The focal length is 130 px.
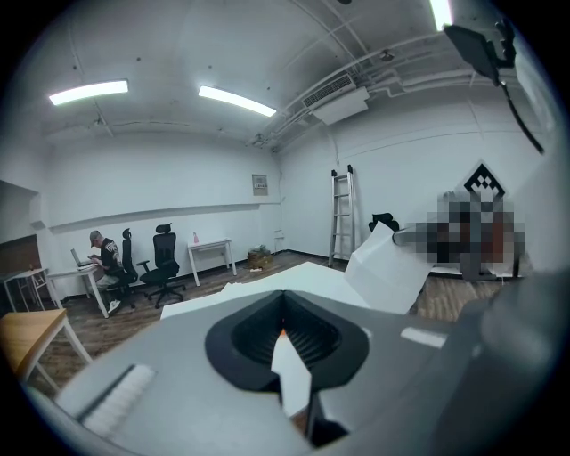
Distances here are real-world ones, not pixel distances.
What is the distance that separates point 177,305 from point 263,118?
2.85 metres

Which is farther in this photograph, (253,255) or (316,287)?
(253,255)

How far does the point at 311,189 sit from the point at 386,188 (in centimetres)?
136.9

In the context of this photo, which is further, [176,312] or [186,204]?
[186,204]

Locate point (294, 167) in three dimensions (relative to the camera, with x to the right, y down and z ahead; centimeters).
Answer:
(34.7, -134.3, 283.7)

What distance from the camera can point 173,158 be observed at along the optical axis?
1.80 metres

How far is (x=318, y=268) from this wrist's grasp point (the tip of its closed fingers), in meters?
0.72

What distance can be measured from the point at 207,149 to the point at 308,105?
1914 mm

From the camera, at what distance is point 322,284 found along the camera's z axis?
584 millimetres

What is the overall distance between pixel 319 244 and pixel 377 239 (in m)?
2.51

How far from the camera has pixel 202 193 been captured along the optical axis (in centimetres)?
219.3

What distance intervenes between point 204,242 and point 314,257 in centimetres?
215.6

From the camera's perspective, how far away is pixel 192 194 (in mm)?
2092

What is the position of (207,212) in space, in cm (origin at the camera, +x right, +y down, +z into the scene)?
(-133.3, -28.7, 231.5)

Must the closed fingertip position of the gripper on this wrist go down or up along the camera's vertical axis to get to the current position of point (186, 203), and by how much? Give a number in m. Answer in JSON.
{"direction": "up", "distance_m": 0.475}

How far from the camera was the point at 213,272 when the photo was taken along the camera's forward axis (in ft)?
7.89

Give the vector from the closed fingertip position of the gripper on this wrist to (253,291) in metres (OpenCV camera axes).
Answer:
(-0.120, 0.228, 0.441)

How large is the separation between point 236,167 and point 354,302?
112.64 inches

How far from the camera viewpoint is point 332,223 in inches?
84.46

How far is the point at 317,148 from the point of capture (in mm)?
2344

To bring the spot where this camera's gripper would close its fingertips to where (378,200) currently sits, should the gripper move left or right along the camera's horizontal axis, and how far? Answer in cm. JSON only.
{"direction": "right", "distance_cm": 148.2}

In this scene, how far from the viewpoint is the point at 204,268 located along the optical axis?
233.0 centimetres

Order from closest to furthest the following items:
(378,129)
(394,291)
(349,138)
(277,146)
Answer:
(394,291)
(378,129)
(349,138)
(277,146)

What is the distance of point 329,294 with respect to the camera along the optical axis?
49.8cm

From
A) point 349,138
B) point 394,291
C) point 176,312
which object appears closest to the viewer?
point 394,291

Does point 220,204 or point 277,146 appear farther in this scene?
point 277,146

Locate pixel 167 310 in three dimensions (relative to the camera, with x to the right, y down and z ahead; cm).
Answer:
(-46.4, 34.7, 41.0)
